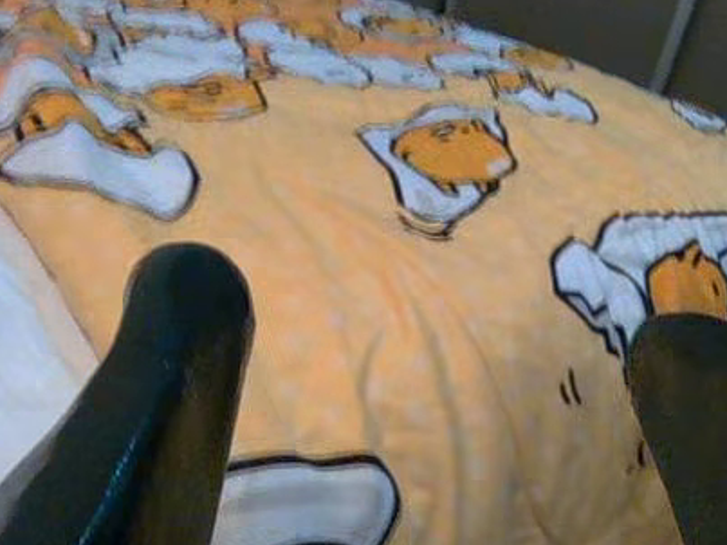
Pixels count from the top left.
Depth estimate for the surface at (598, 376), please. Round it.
0.48 meters

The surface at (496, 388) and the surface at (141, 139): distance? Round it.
0.32 meters

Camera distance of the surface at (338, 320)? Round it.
0.40 meters

